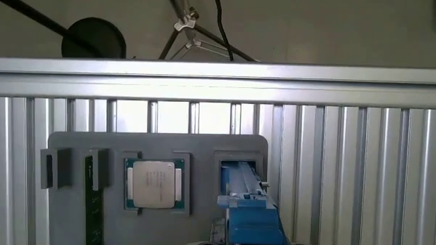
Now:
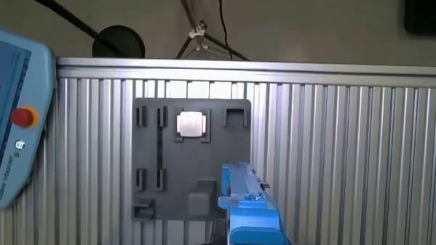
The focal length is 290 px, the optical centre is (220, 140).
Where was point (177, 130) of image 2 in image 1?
[129, 195]
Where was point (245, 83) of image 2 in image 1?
[255, 104]
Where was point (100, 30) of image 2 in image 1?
[70, 25]
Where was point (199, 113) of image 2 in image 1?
[170, 164]
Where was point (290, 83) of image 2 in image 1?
[337, 105]
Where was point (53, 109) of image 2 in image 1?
out of view
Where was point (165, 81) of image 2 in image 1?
[109, 101]
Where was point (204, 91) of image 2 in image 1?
[179, 119]
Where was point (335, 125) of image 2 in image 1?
[418, 180]
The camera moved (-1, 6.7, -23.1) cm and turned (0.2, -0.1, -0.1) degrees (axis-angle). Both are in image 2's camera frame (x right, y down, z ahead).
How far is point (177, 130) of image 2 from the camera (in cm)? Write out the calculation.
In image 1: (129, 195)
Lens distortion: small
Corrected for the turn = (129, 195) rotated by (-0.2, 0.1, 0.1) degrees = (129, 196)
Parallax in y = 196 − 130 = 66 px
Pixels from centre = 196 − 140 = 56 px
Depth = (focal length × move down − pixels from centre × move ahead) / parallax = (290 × 6.7 − 56 × (-23.1)) / 66 = (1943 − (-1293.6)) / 66 = 3236.6 / 66 = 49.0 cm
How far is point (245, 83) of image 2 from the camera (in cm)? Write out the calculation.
In image 1: (255, 104)
Lens distortion: small
Corrected for the turn = (255, 104) rotated by (-0.2, 0.1, 0.1) degrees = (256, 105)
Parallax in y = 105 − 83 = 22 px
Pixels from centre = 105 − 140 = -35 px
Depth = (focal length × move down − pixels from centre × move ahead) / parallax = (290 × 6.7 − (-35) × (-23.1)) / 22 = (1943 − 808.5) / 22 = 1134.5 / 22 = 51.6 cm
